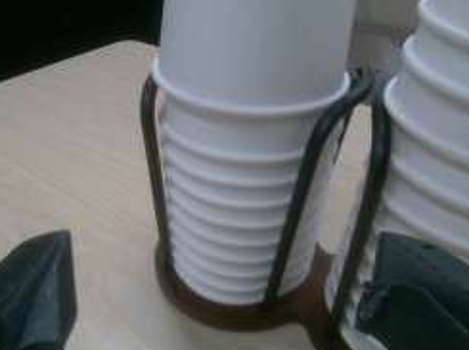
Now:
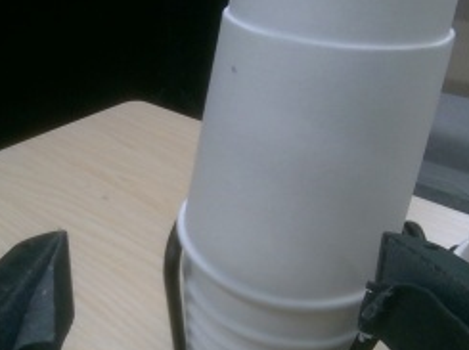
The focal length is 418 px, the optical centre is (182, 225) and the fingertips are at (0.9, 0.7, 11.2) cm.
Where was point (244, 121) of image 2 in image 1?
out of view
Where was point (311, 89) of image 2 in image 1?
out of view
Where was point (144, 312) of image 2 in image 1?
[131, 205]
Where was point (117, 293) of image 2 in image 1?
[108, 193]
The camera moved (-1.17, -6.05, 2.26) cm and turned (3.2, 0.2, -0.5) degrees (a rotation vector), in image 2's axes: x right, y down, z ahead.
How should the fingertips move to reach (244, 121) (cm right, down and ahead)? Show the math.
Match in image 1: out of view, so can't triangulate
Estimated depth: about 12.4 cm
Right of the camera = (x - centre x) * depth / focal length = (244 - 182) * 12.4 / 418 = 1.8 cm
Down from the camera = (y - centre y) * depth / focal length = (121 - 225) * 12.4 / 418 = -3.1 cm
Offset = (right, down, depth) - fingertips = (1.8, -3.1, 12.4) - (0.9, 0.7, 11.2) = (0.9, -3.8, 1.2) cm
Between the fingers? no
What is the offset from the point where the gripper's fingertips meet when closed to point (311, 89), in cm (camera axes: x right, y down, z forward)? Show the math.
Match in image 1: out of view, so can't triangulate
Estimated depth: about 10.8 cm
Right of the camera = (x - centre x) * depth / focal length = (311 - 182) * 10.8 / 418 = 3.3 cm
Down from the camera = (y - centre y) * depth / focal length = (89 - 225) * 10.8 / 418 = -3.5 cm
Offset = (right, down, depth) - fingertips = (3.3, -3.5, 10.8) - (0.9, 0.7, 11.2) = (2.4, -4.2, -0.4) cm
Between the fingers? no
